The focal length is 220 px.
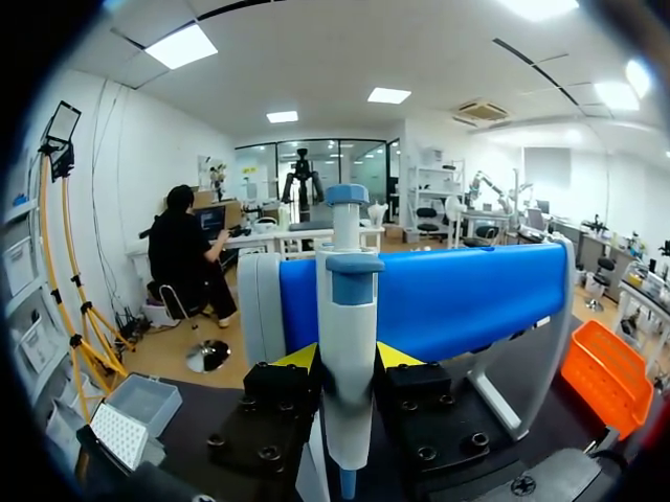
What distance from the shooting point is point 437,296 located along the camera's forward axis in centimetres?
11.7

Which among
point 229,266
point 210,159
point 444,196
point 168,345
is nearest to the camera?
point 168,345

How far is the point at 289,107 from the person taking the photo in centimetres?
330.5

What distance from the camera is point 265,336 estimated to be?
100 mm

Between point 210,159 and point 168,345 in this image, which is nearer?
point 168,345

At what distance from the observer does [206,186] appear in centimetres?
346.2

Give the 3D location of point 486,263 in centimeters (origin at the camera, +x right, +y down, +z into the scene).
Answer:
(9.0, 0.1, 12.2)

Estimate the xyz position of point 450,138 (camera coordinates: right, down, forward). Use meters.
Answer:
(2.346, -2.770, 4.024)

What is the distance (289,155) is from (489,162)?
507.4 cm

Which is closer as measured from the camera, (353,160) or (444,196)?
(444,196)

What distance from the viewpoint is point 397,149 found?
4786 millimetres

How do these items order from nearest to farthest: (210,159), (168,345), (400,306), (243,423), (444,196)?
(243,423), (400,306), (168,345), (210,159), (444,196)

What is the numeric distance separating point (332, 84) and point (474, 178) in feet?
7.831

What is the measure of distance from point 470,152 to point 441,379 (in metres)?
5.645

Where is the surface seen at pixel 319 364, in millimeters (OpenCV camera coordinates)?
(-12, 47, 94)

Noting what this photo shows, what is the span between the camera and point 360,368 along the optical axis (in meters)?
0.086

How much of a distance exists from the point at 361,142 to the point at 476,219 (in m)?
3.885

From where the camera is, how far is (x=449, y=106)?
9.423ft

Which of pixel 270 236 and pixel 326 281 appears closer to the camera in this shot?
pixel 326 281

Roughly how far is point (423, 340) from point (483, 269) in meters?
0.058

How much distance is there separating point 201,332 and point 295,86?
3.355 meters

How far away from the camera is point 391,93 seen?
2.638m

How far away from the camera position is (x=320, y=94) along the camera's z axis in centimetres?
286.6
